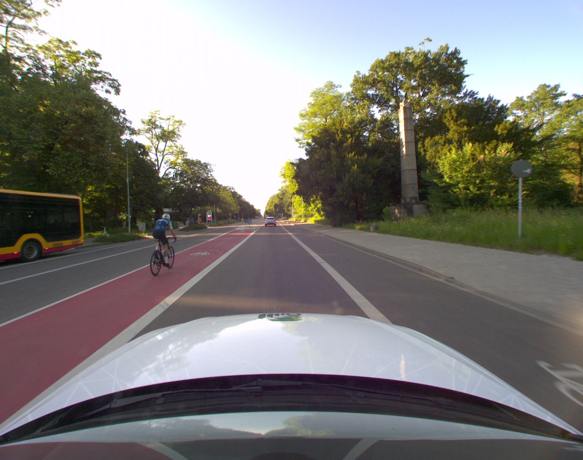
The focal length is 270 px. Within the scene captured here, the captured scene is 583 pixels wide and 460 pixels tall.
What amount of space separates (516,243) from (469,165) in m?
13.9

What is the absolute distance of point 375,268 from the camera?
7545 mm

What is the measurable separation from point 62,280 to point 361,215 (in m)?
30.3

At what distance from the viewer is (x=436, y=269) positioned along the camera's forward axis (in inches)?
277

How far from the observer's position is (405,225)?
16292mm

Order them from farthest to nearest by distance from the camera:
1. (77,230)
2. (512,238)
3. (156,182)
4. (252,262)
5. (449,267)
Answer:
1. (156,182)
2. (77,230)
3. (512,238)
4. (252,262)
5. (449,267)

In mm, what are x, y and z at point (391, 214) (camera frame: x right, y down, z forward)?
(8105, -1282, 22030)

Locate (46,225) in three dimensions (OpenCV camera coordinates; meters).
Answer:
(-12.19, -0.22, 12.47)

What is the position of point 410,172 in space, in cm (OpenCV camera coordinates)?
(1101, -540, 2518)

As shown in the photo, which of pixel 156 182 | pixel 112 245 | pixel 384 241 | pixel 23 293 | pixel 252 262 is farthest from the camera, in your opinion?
pixel 156 182

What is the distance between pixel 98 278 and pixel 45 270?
3.80 meters

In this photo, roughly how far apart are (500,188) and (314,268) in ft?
66.6

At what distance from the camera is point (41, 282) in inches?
265

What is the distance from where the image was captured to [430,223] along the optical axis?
14668 millimetres

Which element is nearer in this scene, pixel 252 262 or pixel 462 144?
pixel 252 262

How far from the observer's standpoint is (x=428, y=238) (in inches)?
535

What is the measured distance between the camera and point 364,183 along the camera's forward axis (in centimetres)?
2479

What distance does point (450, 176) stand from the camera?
2089cm

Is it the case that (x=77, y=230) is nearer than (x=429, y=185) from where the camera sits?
Yes

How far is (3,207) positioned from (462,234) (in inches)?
773

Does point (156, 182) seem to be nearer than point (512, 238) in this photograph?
No

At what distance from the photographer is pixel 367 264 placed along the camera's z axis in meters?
8.31

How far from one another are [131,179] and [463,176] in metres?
38.9
